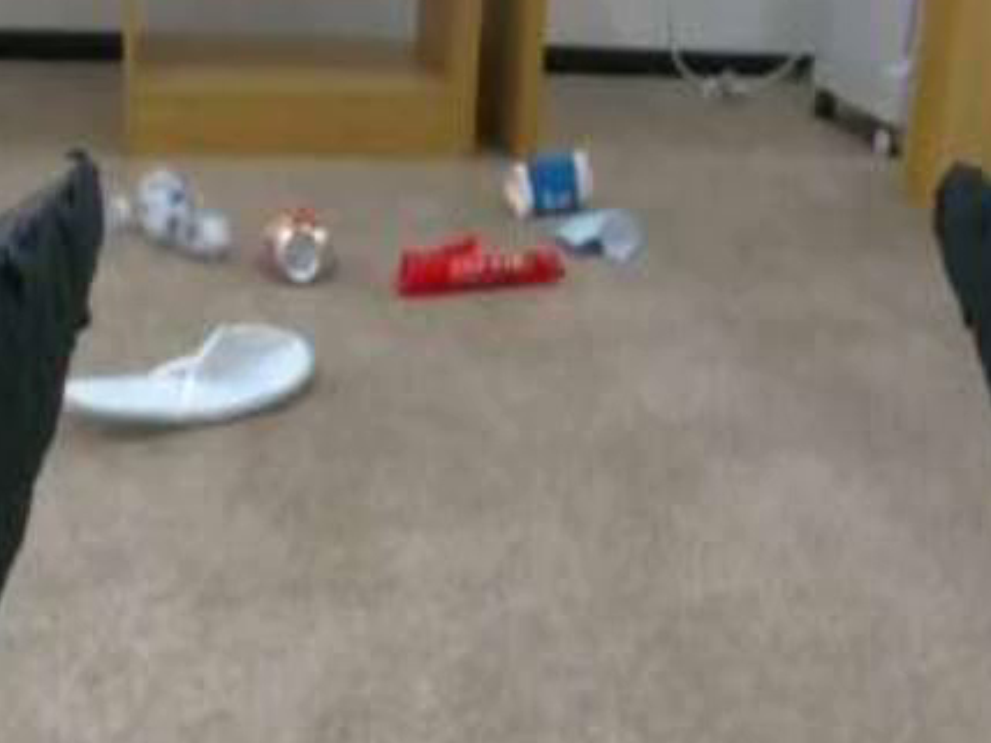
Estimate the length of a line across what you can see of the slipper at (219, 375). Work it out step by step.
Actual size ≈ 22.9 cm
Endpoints: (94, 417), (309, 345)
Size in the image = √((309 − 94)² + (417 − 345)²) = 227 px
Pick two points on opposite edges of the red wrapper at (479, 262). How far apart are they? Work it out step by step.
Actual size ≈ 21.1 cm
Endpoints: (400, 271), (558, 254)
Size in the image = √((558 − 400)² + (271 − 254)²) = 159 px
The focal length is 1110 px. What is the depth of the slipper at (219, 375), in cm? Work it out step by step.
Distance = focal length × actual size ÷ size in the image = 1110 × 22.9 ÷ 227 = 112.0 cm
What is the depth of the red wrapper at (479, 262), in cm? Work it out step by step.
Distance = focal length × actual size ÷ size in the image = 1110 × 21.1 ÷ 159 = 147.3 cm
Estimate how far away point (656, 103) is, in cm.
236.5
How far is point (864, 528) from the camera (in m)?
1.005
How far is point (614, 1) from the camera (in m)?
2.528
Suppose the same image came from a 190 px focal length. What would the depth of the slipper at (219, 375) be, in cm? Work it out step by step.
Distance = focal length × actual size ÷ size in the image = 190 × 22.9 ÷ 227 = 19.2 cm
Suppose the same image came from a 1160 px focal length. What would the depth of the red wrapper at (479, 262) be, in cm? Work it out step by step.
Distance = focal length × actual size ÷ size in the image = 1160 × 21.1 ÷ 159 = 153.9 cm
